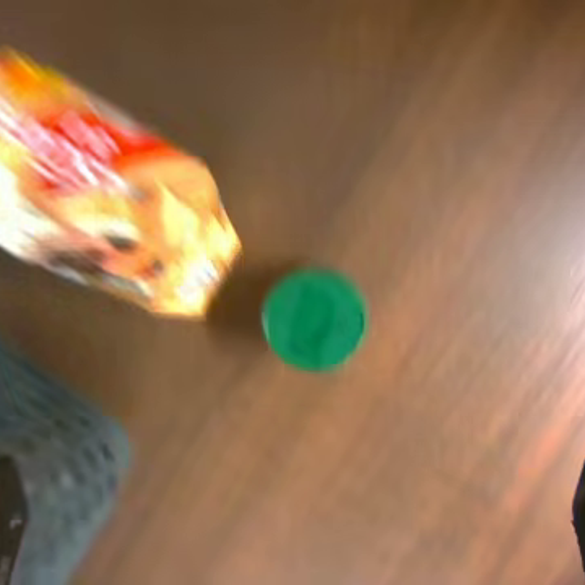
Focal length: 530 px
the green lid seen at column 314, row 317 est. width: 2.6 inches
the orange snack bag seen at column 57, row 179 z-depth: 11.9 inches
